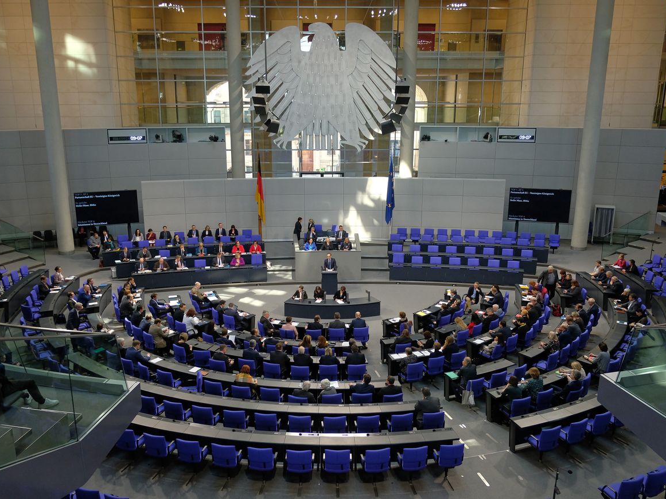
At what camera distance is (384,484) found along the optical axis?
28.2 ft

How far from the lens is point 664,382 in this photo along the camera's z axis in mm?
6426

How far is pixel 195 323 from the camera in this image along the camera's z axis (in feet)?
43.5

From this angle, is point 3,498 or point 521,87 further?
point 521,87

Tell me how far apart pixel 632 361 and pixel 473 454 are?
11.3ft

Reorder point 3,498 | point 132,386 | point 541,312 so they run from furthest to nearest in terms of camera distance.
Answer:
point 541,312 > point 132,386 > point 3,498

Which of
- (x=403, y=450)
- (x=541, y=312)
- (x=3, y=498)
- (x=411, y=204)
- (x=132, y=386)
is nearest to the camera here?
(x=3, y=498)

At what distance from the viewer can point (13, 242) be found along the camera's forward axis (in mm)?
19635

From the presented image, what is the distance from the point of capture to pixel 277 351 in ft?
37.5

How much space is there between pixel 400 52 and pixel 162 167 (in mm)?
12034

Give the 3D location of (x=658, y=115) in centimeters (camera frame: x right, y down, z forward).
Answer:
(1586, -655, 2681)

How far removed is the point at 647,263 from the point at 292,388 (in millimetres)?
14078

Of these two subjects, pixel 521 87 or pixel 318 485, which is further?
pixel 521 87

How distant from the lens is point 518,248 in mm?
20147

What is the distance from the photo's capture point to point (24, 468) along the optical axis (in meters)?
5.15

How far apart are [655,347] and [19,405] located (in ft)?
23.7

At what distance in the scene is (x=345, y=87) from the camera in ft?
66.3

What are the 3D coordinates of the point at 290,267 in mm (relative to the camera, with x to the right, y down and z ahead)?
(-1591, 665, 20237)

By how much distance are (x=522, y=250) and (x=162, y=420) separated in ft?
49.1

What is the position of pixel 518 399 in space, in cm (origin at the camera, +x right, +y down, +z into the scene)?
(330, 267, 975)

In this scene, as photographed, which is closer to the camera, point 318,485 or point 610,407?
point 610,407

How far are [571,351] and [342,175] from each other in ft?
48.7

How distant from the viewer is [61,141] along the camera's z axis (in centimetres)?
2066
